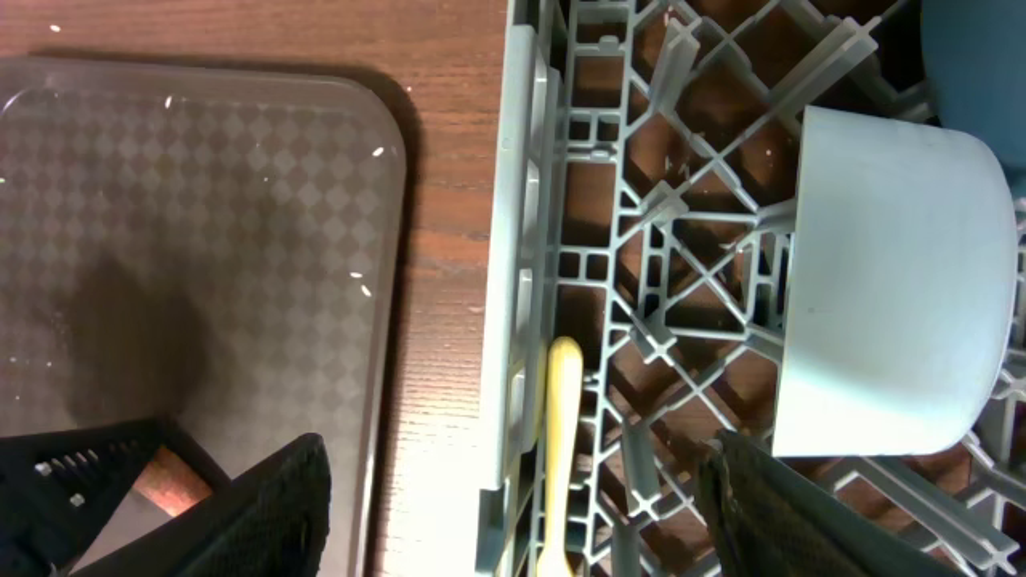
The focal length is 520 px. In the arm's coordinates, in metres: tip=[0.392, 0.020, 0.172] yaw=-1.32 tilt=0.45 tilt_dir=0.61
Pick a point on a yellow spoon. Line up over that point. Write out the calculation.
Yellow spoon: pixel (565, 353)
Spot straight below the gripper: (564, 359)
Offset right in the picture ≈ 0.000 m
Offset up in the picture ≈ 0.003 m
Picture right, in the arm's axes = (cos(yaw), sin(yaw)) = (cos(-1.32), sin(-1.32)) = (0.248, -0.969)
Picture up, in the arm's axes = (-sin(yaw), cos(yaw)) = (0.969, 0.248)
Move = offset right × picture right + offset up × picture up = 0.000 × (0.248, -0.969) + 0.003 × (0.969, 0.248) = (0.003, 0.001) m
New position = tip + move = (0.392, 0.020) + (0.003, 0.001) = (0.395, 0.021) m
Length of the move = √(0.003² + 0.001²) = 0.003 m
Lined up before moving (within 0.02 m)? 0.003 < 0.02, so yes
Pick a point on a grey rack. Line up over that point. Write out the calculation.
Grey rack: pixel (553, 138)
Spot straight below the gripper: (564, 359)
Offset right in the picture ≈ -0.004 m
Offset up in the picture ≈ 0.097 m
Picture right, in the arm's axes = (cos(yaw), sin(yaw)) = (cos(-1.32), sin(-1.32)) = (0.248, -0.969)
Picture up, in the arm's axes = (-sin(yaw), cos(yaw)) = (0.969, 0.248)
Move = offset right × picture right + offset up × picture up = -0.004 × (0.248, -0.969) + 0.097 × (0.969, 0.248) = (0.093, 0.028) m
New position = tip + move = (0.392, 0.020) + (0.093, 0.028) = (0.485, 0.048) m
Length of the move = √(0.093² + 0.028²) = 0.097 m
Lined up before moving (within 0.02 m)? 0.097 ≥ 0.02, so no
